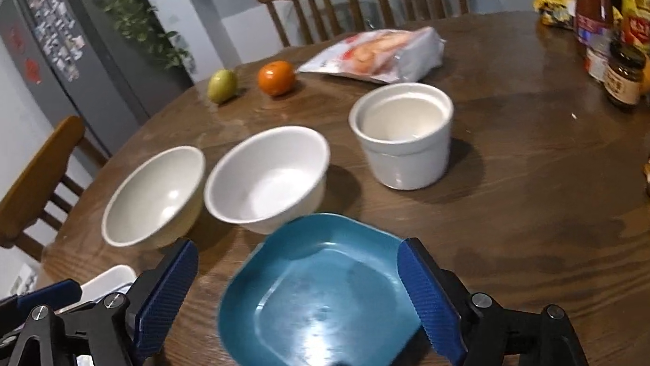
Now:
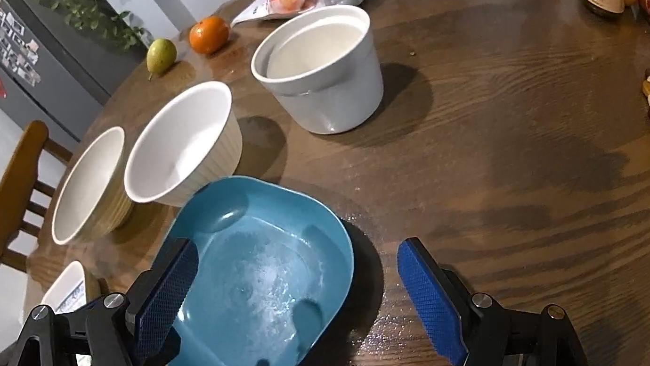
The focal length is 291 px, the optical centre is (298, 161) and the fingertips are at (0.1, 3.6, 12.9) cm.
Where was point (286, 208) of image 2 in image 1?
[371, 245]
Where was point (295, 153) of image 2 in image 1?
[370, 201]
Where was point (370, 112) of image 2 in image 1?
[436, 177]
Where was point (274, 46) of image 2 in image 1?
[367, 108]
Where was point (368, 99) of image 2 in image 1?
[437, 167]
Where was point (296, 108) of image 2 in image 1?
[378, 165]
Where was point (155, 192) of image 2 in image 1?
[243, 216]
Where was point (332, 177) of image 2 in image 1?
[405, 225]
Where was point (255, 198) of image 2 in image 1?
[341, 235]
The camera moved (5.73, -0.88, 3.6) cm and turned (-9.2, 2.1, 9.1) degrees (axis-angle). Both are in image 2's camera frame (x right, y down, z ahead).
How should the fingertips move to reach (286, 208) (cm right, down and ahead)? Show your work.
Same point in image 1: (371, 245)
Lens distortion: small
Without the rotation = (371, 245) rotated by (9.2, -2.1, -9.1) degrees = (366, 185)
Parallax in x = 366 - 286 = 80 px
Pixels from centre = 366 - 298 = 68 px
Depth = (focal length × move right - pixels from centre × move ahead) / parallax = (291 × 5.73 - 68 × 3.6) / 80 = (1667.43 - 244.8) / 80 = 1422.63 / 80 = 17.8 cm
Right of the camera = (x - centre x) × depth / focal length = (286 - 298) × 17.8 / 291 = -0.7 cm
Down from the camera = (y - centre y) × depth / focal length = (208 - 161) × 17.8 / 291 = 2.9 cm
From the fingertips = (right, down, depth) - fingertips = (-0.7, 2.9, 17.8) - (0.1, 3.6, 12.9) = (-0.8, -0.7, 4.9) cm
If I closed now, would that point be between the fingertips? no
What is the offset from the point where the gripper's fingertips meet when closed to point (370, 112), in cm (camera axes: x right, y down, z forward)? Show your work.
Same point in image 1: (436, 177)
Lens distortion: too large to triangulate
Depth ≈ 19.0 cm
Right of the camera = (x - centre x) × depth / focal length = (370 - 298) × 19.0 / 291 = 4.7 cm
Down from the camera = (y - centre y) × depth / focal length = (112 - 161) × 19.0 / 291 = -3.2 cm
From the fingertips = (right, down, depth) - fingertips = (4.7, -3.2, 19.0) - (0.1, 3.6, 12.9) = (4.6, -6.8, 6.1) cm
If I closed now, would that point be between the fingertips? no
